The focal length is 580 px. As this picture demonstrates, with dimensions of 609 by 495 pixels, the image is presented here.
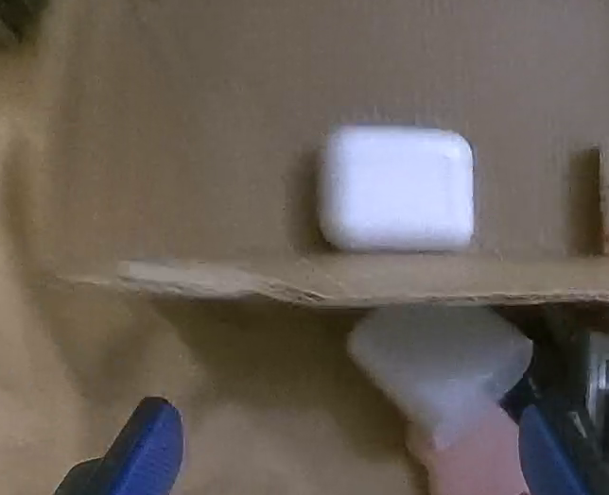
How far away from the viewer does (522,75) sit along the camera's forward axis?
214 mm

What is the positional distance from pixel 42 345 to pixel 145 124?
0.082m

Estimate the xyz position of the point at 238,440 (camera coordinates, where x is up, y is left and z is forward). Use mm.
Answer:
(-60, 21, 176)

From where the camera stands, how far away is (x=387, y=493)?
177 millimetres

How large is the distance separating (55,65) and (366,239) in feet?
0.391

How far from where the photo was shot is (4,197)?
18.6 cm

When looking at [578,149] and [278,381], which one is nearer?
[278,381]

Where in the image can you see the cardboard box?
[497, 281]

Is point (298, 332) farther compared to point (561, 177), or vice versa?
point (561, 177)

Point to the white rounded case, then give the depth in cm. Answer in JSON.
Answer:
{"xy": [393, 203], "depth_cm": 19.0}

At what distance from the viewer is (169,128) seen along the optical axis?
0.195m

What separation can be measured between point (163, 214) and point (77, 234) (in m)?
0.084

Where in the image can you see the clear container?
(436,364)

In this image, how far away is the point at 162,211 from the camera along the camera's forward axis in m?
0.194

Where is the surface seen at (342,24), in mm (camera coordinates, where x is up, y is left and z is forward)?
(83, -13, 205)

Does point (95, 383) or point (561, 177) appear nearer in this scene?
point (95, 383)

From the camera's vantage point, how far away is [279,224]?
7.79 inches

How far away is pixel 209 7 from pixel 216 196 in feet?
0.229

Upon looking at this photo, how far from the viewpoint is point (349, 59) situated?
205 millimetres

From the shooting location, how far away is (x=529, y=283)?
12.3 cm
